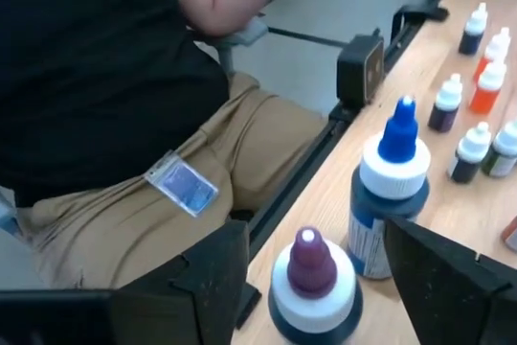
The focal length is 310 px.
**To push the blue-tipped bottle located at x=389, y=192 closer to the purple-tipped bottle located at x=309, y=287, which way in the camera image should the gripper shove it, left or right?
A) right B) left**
B

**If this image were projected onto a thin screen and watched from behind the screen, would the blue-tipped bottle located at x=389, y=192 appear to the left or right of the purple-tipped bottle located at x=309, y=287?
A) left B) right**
A

